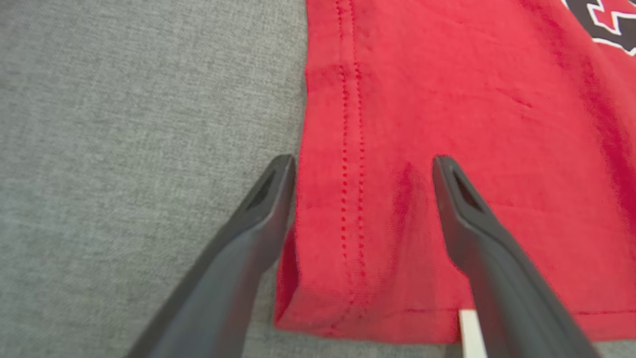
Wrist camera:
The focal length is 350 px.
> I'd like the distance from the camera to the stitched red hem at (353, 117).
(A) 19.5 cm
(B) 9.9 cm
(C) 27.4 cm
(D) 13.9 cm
(B)
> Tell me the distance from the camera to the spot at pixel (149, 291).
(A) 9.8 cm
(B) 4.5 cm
(A)
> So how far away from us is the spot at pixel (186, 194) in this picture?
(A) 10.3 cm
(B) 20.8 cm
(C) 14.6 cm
(A)
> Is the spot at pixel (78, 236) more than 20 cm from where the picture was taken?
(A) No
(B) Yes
(A)
